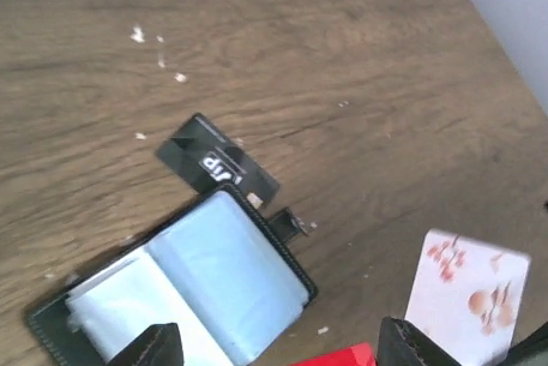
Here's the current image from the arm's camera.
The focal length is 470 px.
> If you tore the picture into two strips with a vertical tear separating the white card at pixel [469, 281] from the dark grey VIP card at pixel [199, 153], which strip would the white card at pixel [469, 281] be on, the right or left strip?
right
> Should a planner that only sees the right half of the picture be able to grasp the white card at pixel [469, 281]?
yes
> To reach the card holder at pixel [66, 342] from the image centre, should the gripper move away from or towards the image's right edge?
away from
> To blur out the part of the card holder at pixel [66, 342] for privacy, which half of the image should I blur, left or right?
left
